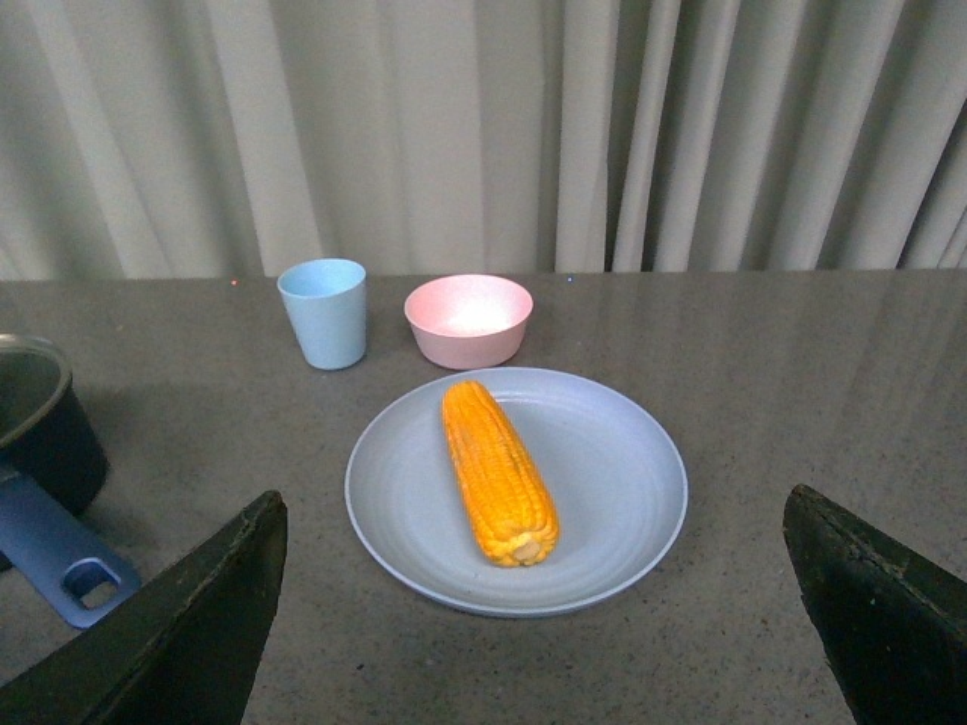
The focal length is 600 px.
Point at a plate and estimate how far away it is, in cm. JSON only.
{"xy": [609, 464], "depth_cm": 43.6}
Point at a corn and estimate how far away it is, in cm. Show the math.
Location: (508, 505)
Edge pixels: (460, 485), (532, 461)
Apparent span = √((532 − 460)² + (485 − 461)²) = 76 px
True span ≈ 4.8 cm
Depth = focal length × true span ÷ apparent span = 600 × 4.8 ÷ 76 = 37.9 cm
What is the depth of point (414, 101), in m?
0.620
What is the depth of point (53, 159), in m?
0.680
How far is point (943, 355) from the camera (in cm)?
57.4
